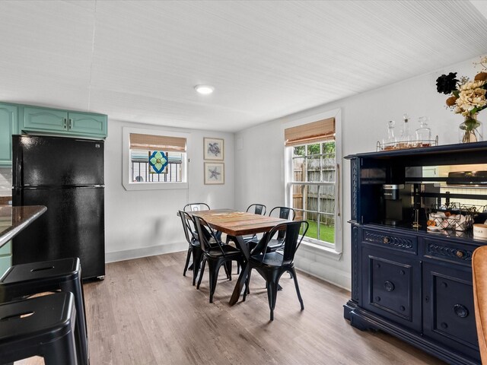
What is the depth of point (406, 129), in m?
2.374
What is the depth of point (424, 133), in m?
2.260
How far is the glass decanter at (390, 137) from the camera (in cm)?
239.6
